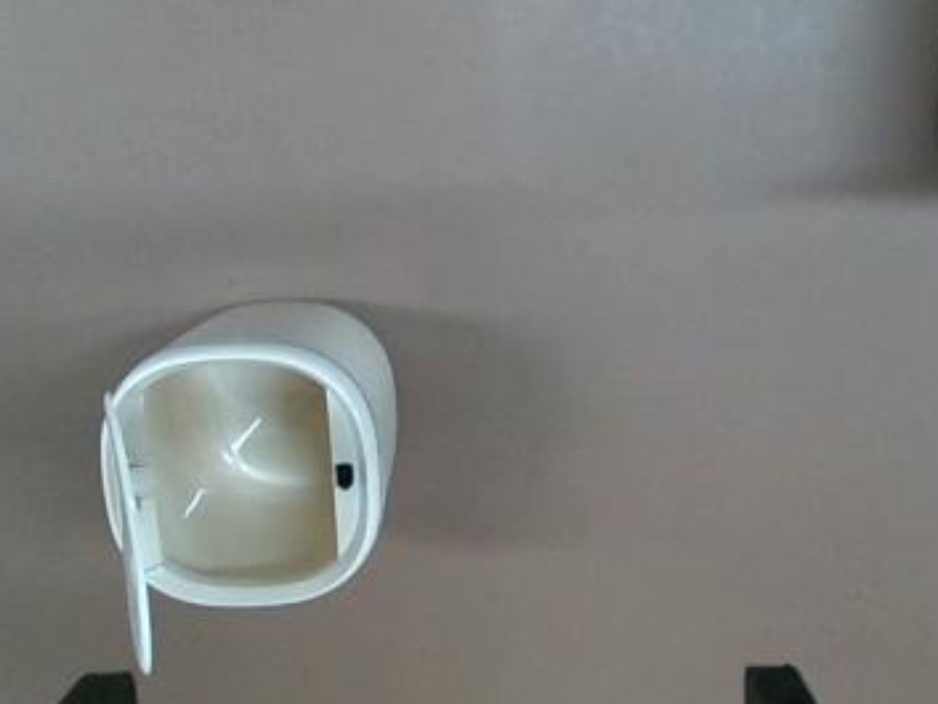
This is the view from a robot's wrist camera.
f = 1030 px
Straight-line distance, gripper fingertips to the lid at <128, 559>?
14.9 inches
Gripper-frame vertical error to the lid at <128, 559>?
down: 4.2 inches
